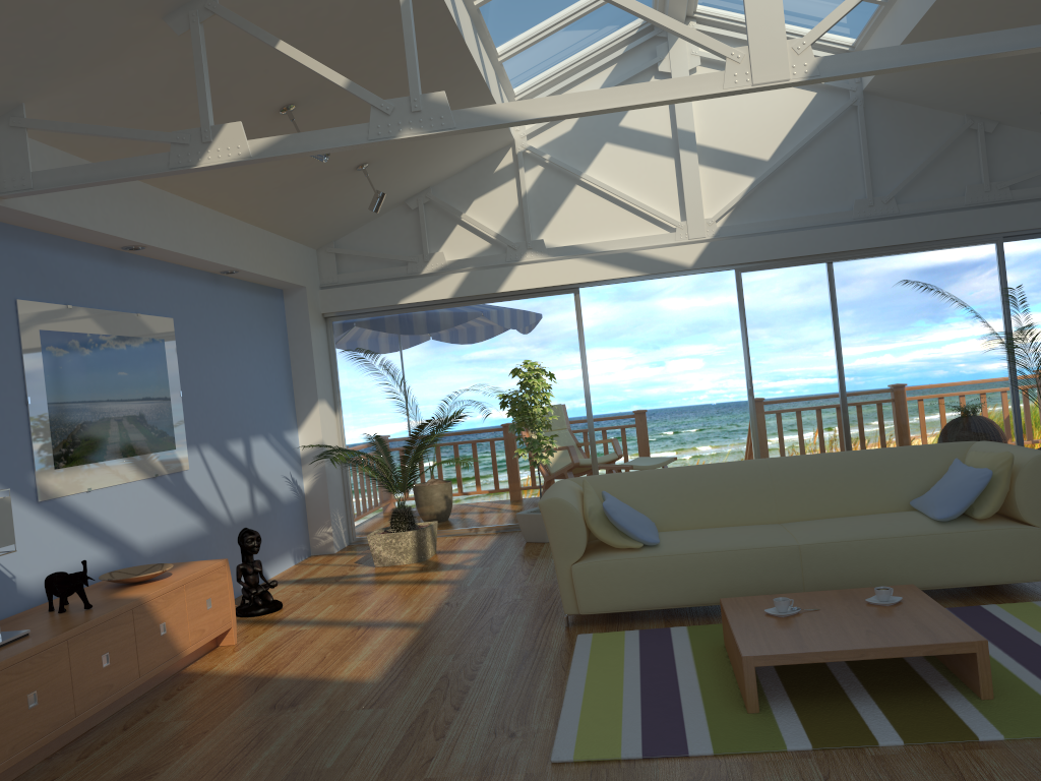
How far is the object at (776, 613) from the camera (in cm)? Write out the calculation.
Edges: (765, 613), (800, 611)
Physical span ≈ 13.9 cm
Span in the image = √((800 − 765)² + (613 − 611)²) = 35 px
Focal length ≈ 900 px
Depth = focal length × physical span ÷ span in the image = 900 × 13.9 ÷ 35 = 357.4 cm
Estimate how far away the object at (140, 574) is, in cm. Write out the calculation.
Edges: (99, 579), (173, 565)
Physical span ≈ 36.7 cm
Span in the image = √((173 − 99)² + (579 − 565)²) = 75 px
Depth = focal length × physical span ÷ span in the image = 900 × 36.7 ÷ 75 = 440.4 cm
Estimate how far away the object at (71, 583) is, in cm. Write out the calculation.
Edges: (84, 560), (85, 609)
Physical span ≈ 20.7 cm
Span in the image = √((85 − 84)² + (609 − 560)²) = 49 px
Depth = focal length × physical span ÷ span in the image = 900 × 20.7 ÷ 49 = 380.2 cm
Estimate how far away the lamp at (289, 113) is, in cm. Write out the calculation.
Edges: (285, 105), (325, 162)
Physical span ≈ 39.3 cm
Span in the image = √((325 − 285)² + (162 − 105)²) = 70 px
Depth = focal length × physical span ÷ span in the image = 900 × 39.3 ÷ 70 = 505.3 cm
